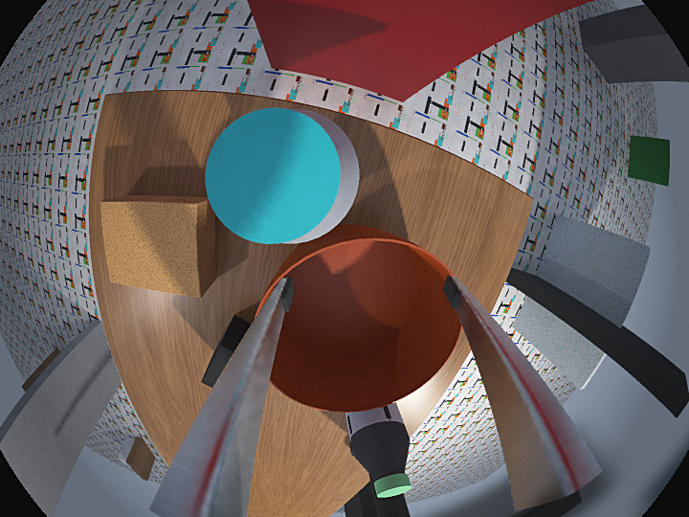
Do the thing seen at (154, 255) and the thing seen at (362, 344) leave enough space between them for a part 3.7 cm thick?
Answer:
Yes
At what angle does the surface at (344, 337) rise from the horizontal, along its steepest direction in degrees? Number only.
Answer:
0
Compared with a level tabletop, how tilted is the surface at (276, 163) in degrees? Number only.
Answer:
0
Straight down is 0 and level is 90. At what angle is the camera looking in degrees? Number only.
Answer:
21
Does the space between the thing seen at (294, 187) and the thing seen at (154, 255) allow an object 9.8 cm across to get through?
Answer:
No
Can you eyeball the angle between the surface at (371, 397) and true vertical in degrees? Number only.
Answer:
3
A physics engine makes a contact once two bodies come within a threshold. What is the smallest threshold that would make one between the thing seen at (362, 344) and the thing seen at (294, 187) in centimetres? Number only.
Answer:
1.4
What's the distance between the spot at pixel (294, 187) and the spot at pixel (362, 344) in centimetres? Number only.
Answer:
24.0
